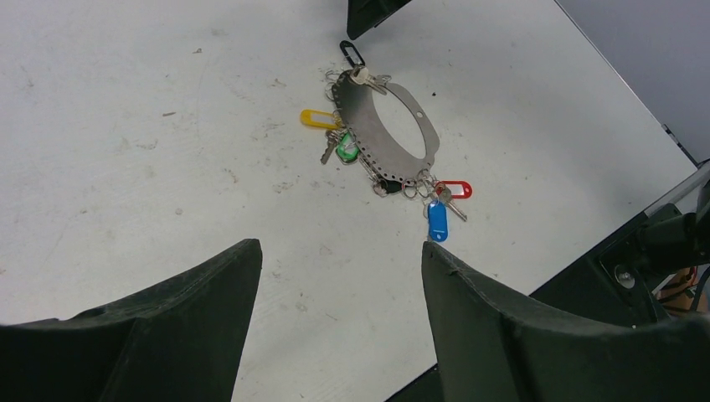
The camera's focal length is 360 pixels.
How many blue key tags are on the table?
There is one blue key tag.
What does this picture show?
A curved metal key holder with keys and colourful tags lies on a scuffed white table, seen between two black gripper fingers.
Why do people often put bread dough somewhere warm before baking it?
Warmth helps the yeast make the dough rise.
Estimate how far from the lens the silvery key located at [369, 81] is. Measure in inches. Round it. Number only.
18
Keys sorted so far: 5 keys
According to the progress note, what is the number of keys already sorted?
5 keys
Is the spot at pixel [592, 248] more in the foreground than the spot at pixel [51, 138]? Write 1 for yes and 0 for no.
0
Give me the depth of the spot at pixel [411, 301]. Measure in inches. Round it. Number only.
14
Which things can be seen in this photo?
Keys, coloured tags, a curved metal plate, a white table, black gripper fingers
